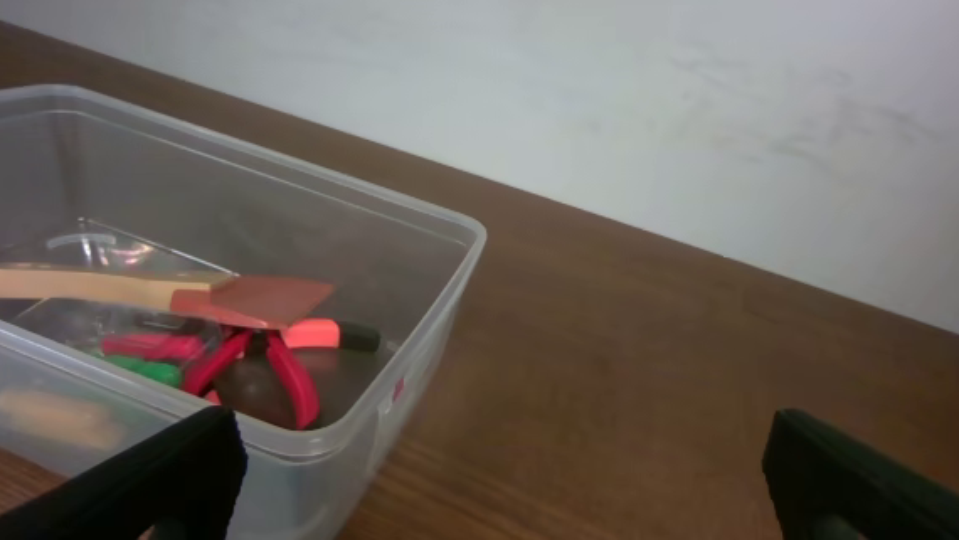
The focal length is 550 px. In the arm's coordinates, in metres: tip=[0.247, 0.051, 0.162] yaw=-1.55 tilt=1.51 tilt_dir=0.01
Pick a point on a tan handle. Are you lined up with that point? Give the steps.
Tan handle: pixel (15, 280)
Where the gripper would land if lowered vertically: below the image
Offset right in the image ≈ -0.247 m
Offset up in the image ≈ 0.184 m
Image right, in the arm's axes = (cos(yaw), sin(yaw)) = (cos(-1.55), sin(-1.55)) = (0.021, -1.000)
Image up, in the arm's axes = (-sin(yaw), cos(yaw)) = (1.000, 0.021)
Move = offset right · image right + offset up · image up = -0.247 · (0.021, -1.000) + 0.184 · (1.000, 0.021) = (0.179, 0.251) m
New position = tip + move = (0.247, 0.051) + (0.179, 0.251) = (0.426, 0.302) m
Length of the move = √(0.179² + 0.251²) = 0.308 m
Lined up (within 0.02 m)? 0.308 ≥ 0.02, so no
